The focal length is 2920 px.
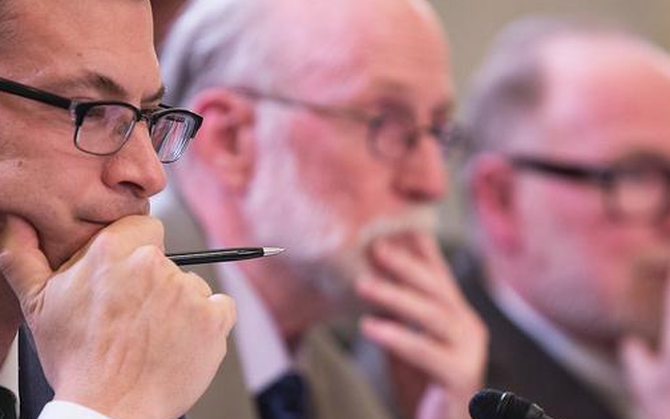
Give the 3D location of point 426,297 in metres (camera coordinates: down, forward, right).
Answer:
(0.14, 4.72, 0.15)

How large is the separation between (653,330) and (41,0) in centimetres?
332

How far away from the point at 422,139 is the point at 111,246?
6.91 feet

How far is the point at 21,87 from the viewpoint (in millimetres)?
2494

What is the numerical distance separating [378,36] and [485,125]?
143 centimetres

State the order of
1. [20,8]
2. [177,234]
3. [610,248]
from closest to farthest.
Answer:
[20,8] < [177,234] < [610,248]

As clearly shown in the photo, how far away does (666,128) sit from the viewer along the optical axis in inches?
227

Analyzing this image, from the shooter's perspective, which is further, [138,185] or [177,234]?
[177,234]

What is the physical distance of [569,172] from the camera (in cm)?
570

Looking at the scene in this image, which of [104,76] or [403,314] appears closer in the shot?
[104,76]

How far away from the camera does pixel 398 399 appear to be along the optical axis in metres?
5.12

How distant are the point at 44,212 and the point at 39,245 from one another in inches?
1.7

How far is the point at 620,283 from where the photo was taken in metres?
5.64

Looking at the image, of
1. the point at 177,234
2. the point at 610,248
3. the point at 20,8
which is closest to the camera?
the point at 20,8

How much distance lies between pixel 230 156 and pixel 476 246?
65.0 inches

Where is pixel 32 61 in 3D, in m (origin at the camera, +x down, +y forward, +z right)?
(-0.13, 2.52, -0.26)

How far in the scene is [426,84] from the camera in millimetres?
4684

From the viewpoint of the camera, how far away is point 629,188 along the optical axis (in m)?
5.69

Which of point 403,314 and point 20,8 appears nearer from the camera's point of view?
point 20,8

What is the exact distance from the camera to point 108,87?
2576 millimetres

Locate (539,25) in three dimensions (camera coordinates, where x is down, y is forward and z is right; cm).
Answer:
(-39, 629, 44)

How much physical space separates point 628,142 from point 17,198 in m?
3.28

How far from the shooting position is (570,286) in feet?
18.6
